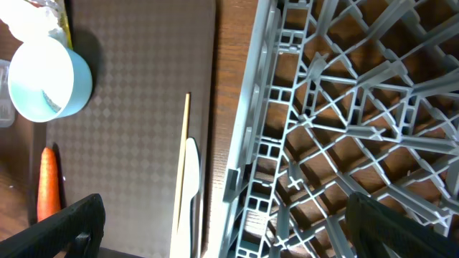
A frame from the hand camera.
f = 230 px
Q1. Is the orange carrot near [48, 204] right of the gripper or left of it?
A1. left

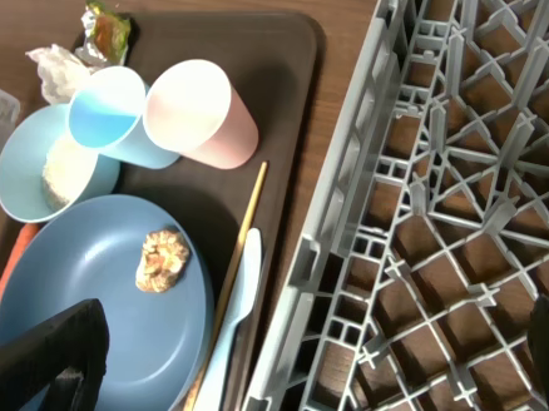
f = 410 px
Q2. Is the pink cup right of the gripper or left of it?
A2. left

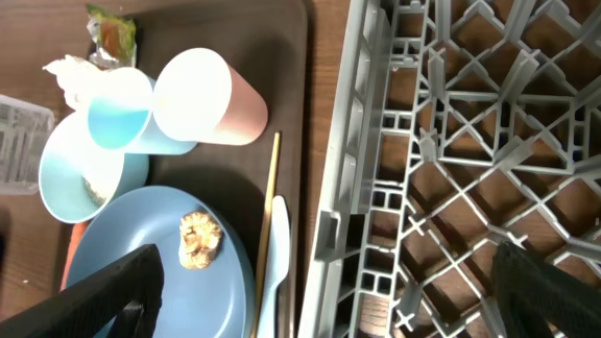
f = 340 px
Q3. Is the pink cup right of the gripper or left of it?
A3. left

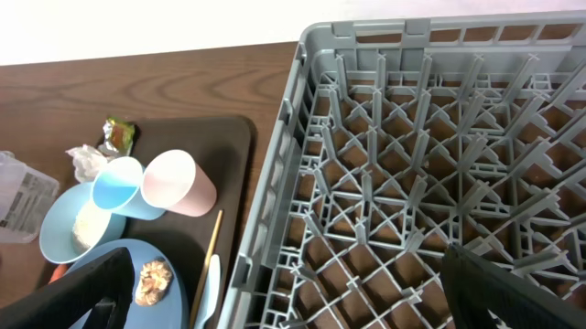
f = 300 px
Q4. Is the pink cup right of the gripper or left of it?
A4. left

